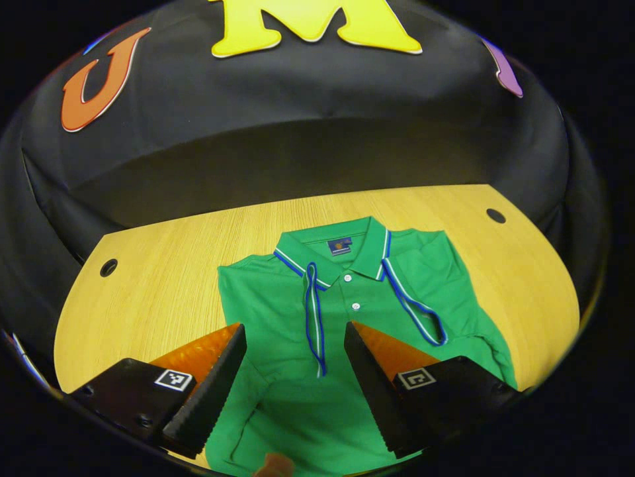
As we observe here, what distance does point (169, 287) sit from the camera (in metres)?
0.242

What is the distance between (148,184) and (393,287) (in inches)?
17.36

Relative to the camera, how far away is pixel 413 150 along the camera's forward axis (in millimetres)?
322

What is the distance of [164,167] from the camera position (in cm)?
27.2

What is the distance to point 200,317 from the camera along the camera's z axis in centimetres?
20.6

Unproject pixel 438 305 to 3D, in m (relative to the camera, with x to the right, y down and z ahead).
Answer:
(0.141, 0.085, 0.204)

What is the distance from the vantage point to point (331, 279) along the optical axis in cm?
24.6

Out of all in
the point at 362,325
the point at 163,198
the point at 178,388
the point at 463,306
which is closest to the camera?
the point at 178,388

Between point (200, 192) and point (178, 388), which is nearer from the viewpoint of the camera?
point (178, 388)

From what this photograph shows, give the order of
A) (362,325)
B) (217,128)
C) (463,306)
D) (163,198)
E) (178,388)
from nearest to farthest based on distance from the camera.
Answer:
(178,388) < (362,325) < (463,306) < (217,128) < (163,198)

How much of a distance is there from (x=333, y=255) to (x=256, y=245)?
11.5cm

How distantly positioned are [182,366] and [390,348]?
111mm

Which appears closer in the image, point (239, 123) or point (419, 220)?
point (239, 123)

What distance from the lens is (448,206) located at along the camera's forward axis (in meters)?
0.350

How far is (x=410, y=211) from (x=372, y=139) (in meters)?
0.150

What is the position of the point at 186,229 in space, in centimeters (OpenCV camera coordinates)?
(-24.6, -2.1, 34.6)

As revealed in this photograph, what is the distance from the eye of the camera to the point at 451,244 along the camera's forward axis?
10.65 inches

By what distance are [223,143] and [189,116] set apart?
0.079 m

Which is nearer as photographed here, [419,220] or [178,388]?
[178,388]

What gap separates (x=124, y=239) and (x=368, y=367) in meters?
0.531

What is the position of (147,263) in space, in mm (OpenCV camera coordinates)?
(-294, 47, 278)

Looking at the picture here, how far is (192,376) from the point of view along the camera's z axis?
0.190 feet

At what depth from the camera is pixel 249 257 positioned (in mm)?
280
